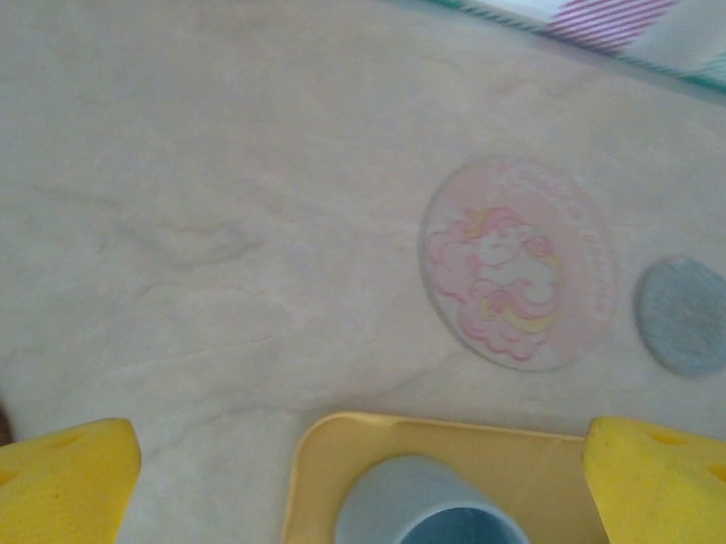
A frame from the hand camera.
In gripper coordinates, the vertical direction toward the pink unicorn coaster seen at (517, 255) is down.
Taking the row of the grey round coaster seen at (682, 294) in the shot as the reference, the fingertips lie below it.
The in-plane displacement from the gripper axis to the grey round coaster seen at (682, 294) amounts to 291mm to the right and 117mm down.
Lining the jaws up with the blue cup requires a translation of 30mm to the right and 147mm down.
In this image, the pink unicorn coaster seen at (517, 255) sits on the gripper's right.
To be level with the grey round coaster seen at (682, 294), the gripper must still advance 277mm.
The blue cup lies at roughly 244mm from the camera.
